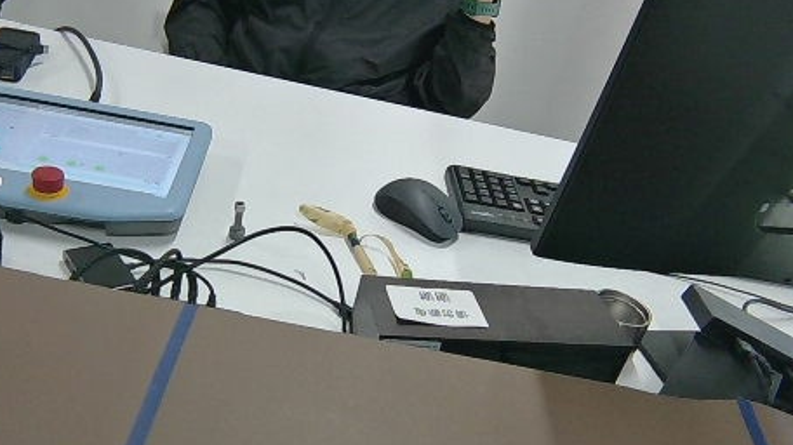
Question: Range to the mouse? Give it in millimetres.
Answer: ~896mm

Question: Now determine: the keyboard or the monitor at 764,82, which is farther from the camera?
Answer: the keyboard

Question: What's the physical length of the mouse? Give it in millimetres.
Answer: ~101mm

